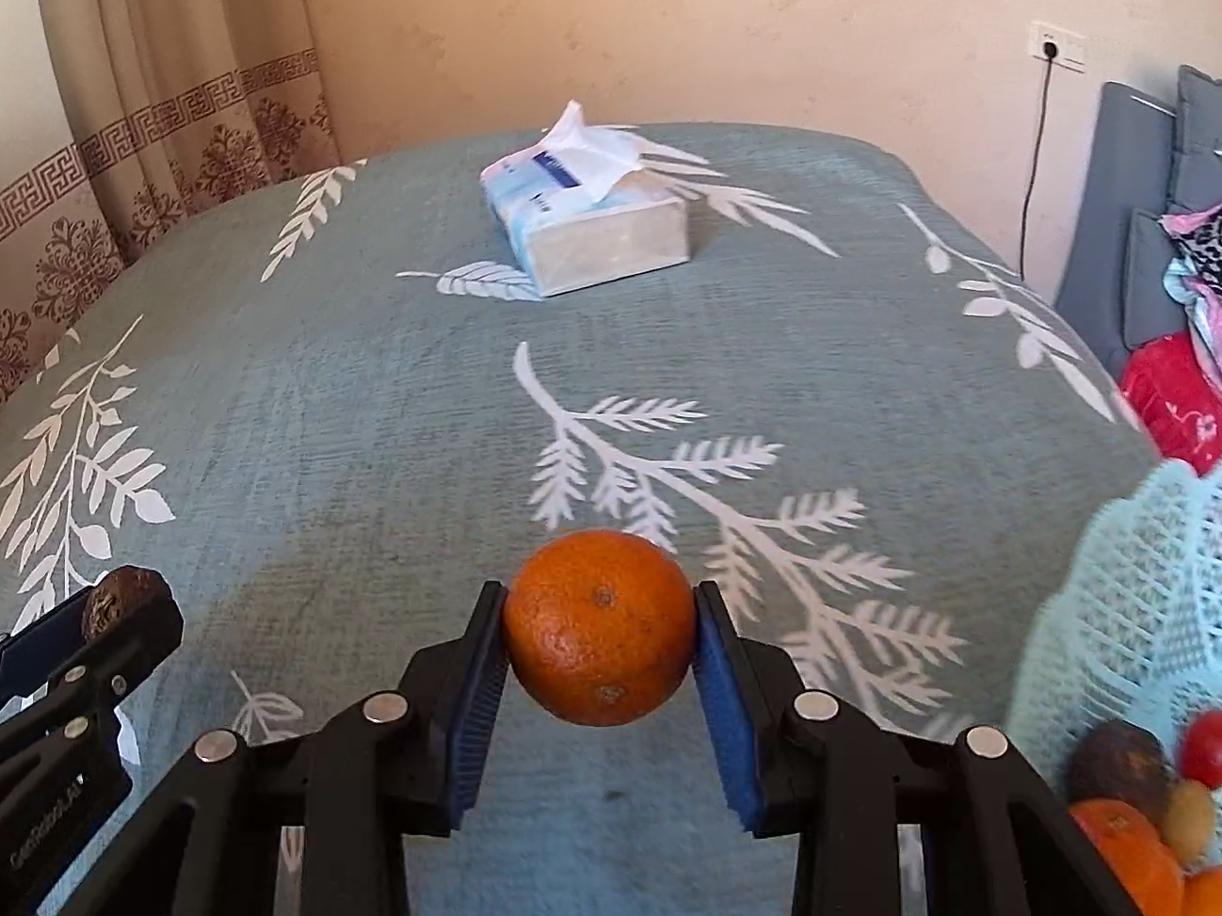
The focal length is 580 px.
Input: If the robot turned its wrist camera as little as possible so that the dark wrinkled fruit @ 128,586 just slipped out of view, would it turn right or left? Answer in JSON.
Output: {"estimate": "right"}
Input: Which side of the dark wrinkled fruit @ 128,586, left or right in the image, would need padding to protect it from a sideways knock against the orange @ 599,617? Answer in JSON.
Output: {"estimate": "right"}
